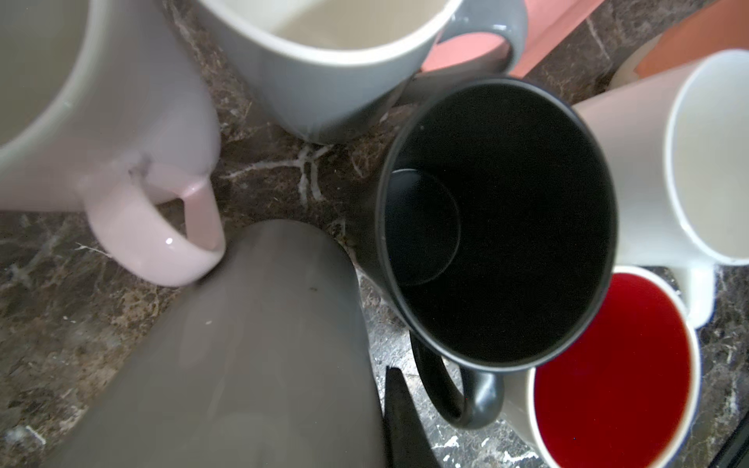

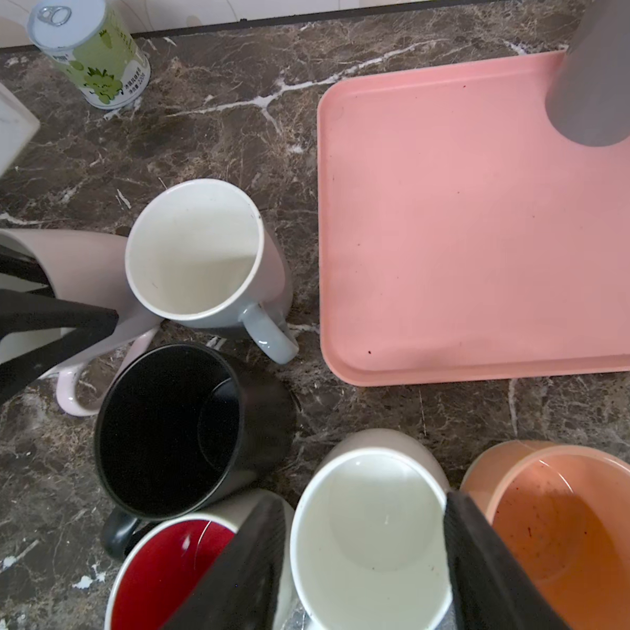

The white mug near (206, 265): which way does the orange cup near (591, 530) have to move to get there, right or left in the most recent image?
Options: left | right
left
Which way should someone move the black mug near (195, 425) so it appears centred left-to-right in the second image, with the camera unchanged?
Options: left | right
right
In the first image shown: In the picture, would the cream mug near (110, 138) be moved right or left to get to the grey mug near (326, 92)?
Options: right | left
right
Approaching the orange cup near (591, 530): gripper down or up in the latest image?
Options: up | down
down
